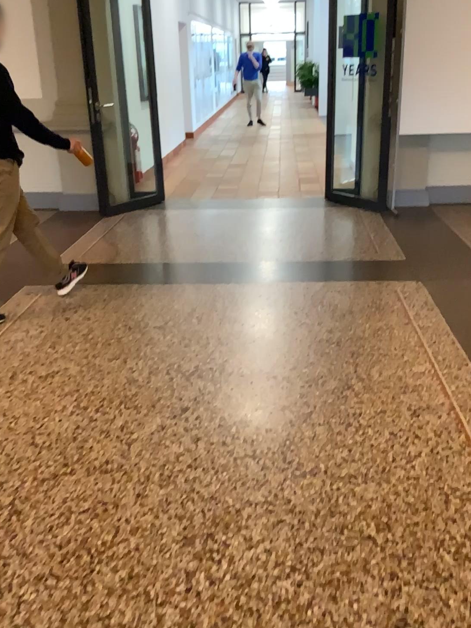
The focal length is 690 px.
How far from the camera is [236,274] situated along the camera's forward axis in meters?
4.76

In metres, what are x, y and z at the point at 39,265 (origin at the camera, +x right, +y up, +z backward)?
(-1.27, 0.32, -4.52)

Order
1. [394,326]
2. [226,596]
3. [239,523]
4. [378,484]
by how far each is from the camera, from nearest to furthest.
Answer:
1. [226,596]
2. [239,523]
3. [378,484]
4. [394,326]

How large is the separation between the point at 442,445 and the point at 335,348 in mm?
1012

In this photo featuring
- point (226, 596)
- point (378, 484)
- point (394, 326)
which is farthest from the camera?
point (394, 326)

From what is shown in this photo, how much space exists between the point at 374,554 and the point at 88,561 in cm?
89

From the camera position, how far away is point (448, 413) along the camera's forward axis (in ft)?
9.54

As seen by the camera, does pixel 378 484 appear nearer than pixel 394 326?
Yes

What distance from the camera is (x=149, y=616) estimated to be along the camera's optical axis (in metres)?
1.91

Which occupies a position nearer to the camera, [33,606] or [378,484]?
[33,606]

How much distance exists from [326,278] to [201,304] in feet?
3.06

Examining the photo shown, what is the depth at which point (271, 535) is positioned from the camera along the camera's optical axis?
2.22 m

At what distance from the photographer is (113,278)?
4781 mm

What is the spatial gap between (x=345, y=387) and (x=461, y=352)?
2.37ft

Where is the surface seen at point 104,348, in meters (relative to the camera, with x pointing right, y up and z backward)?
(-0.70, -0.19, -3.71)

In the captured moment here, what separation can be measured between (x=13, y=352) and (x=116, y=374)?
672mm

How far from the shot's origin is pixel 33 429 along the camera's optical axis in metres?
2.93

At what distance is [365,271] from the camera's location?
4.76 metres

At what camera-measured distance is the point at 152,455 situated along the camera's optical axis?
2708mm

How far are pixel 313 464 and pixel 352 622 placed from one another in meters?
0.78

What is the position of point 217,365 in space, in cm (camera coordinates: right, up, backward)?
(-9, -26, -347)

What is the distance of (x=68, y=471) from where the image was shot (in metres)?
2.62
